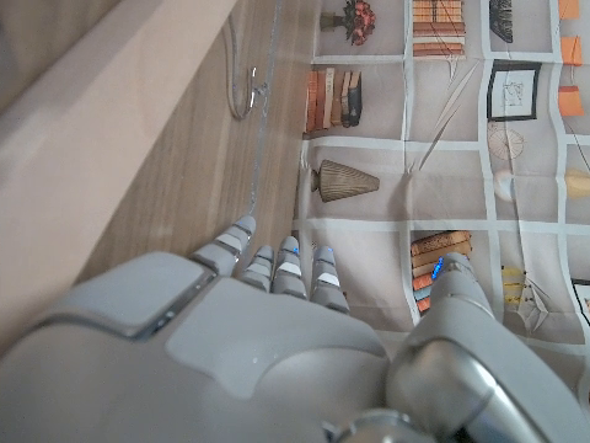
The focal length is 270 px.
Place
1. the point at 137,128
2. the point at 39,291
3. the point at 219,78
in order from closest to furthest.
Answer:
the point at 39,291 < the point at 137,128 < the point at 219,78

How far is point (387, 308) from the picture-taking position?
0.477 meters

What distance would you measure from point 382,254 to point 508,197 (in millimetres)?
248

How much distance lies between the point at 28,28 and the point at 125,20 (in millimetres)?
25

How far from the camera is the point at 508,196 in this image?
46.8 cm

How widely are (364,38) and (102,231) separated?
626 mm

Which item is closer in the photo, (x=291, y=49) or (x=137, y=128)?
(x=137, y=128)

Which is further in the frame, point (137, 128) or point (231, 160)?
point (231, 160)

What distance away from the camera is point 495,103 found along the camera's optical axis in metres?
0.512

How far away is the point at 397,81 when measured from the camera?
535 mm

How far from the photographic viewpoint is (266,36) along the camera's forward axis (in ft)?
0.824

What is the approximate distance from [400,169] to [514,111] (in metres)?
0.252

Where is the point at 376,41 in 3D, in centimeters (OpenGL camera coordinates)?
(17.1, 34.0, -55.7)

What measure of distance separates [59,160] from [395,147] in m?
0.535

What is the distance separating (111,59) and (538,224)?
2.049ft

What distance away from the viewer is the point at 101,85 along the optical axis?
0.251ft

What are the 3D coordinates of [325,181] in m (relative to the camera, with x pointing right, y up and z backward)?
(0.060, 0.069, -0.516)

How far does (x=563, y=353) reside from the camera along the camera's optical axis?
1.386ft

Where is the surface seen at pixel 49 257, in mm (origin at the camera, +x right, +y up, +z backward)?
(-55, -8, -68)

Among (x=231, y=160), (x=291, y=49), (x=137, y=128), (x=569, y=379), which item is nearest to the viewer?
(x=137, y=128)

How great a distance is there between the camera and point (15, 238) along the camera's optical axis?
61mm

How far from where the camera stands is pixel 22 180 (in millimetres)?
61
